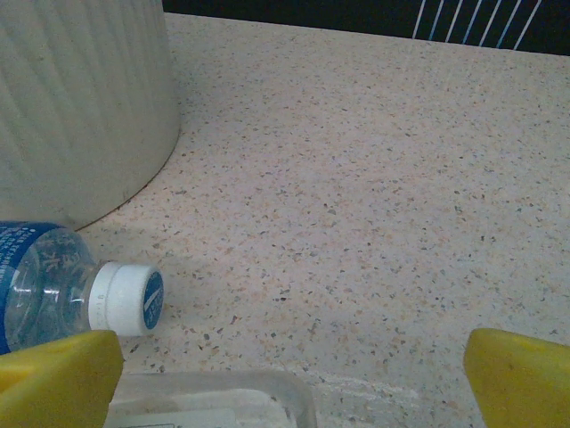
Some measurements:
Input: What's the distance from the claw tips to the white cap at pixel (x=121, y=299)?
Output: The gap is 3.1 inches.
